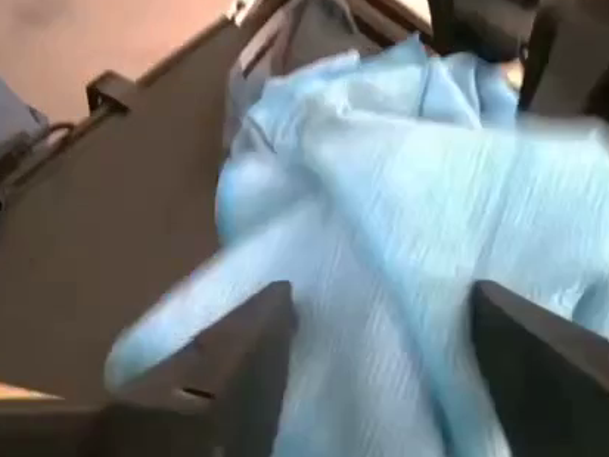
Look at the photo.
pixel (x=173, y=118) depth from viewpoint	17 inches
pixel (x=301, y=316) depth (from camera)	5 inches
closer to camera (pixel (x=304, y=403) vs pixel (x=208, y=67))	pixel (x=304, y=403)
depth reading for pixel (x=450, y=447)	4 inches
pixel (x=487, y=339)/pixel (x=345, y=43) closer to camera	pixel (x=487, y=339)
